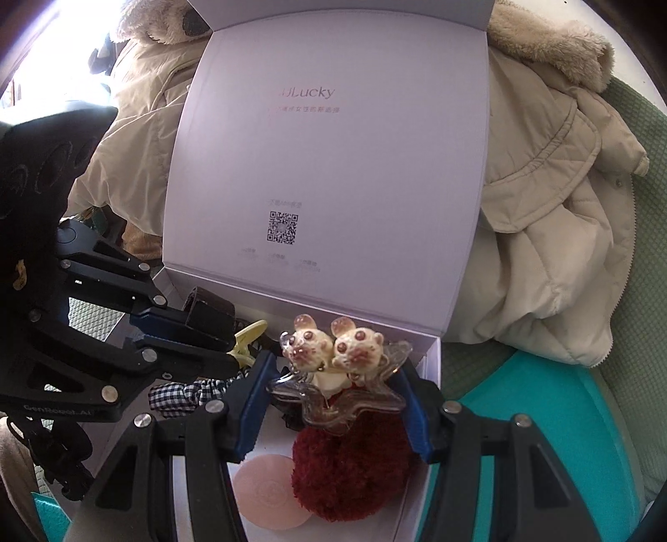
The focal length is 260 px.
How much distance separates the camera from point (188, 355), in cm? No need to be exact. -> 10
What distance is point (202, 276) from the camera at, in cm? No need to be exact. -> 18
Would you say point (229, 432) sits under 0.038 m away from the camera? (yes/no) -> No.
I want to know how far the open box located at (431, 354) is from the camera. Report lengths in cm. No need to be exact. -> 15
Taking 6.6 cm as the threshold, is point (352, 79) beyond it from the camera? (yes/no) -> Yes.
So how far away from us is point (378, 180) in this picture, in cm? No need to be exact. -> 13
